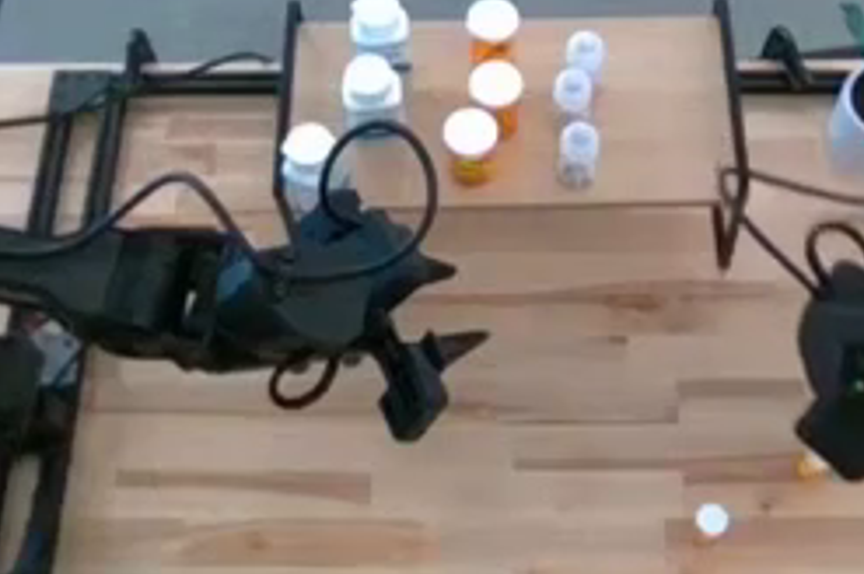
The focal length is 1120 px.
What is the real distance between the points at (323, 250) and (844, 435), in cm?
39.0
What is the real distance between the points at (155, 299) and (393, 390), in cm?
16.8
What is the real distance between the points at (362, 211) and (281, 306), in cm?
12.3
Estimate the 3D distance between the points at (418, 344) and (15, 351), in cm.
37.1
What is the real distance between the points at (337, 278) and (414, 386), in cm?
10.8
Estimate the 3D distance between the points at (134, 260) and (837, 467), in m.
0.497
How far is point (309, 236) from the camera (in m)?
0.823
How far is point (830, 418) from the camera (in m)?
0.785
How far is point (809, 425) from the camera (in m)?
0.786
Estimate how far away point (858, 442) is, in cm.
78.2
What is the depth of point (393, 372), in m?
0.742
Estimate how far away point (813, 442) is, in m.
0.789
